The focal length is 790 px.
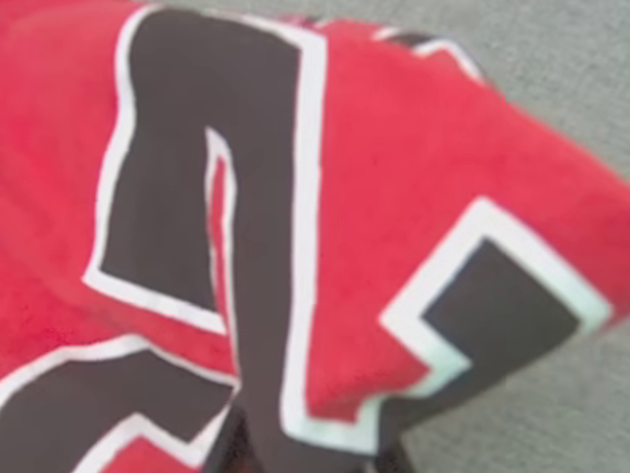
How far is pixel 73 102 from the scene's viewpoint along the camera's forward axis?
11.3 centimetres

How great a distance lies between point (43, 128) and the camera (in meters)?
0.12

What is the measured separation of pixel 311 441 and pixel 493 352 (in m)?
0.02

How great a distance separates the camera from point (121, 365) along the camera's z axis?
4.09 inches

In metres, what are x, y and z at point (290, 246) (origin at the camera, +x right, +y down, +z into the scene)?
(-0.003, 0.001, 0.077)

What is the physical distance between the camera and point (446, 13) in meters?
0.23

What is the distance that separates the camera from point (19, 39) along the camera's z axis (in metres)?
0.13

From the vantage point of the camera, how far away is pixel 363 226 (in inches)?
2.92

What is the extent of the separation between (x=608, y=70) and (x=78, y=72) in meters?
0.16

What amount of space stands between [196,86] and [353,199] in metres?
0.03

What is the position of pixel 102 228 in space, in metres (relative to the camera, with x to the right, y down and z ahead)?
(-0.029, -0.001, 0.107)

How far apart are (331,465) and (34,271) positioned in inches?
2.35

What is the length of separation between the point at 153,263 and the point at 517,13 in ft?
0.54

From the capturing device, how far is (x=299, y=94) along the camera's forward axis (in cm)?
8.2

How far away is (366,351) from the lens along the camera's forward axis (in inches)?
2.77

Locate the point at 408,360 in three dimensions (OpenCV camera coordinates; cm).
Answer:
(0.8, 1.1, 7.0)

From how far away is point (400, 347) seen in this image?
2.75 inches
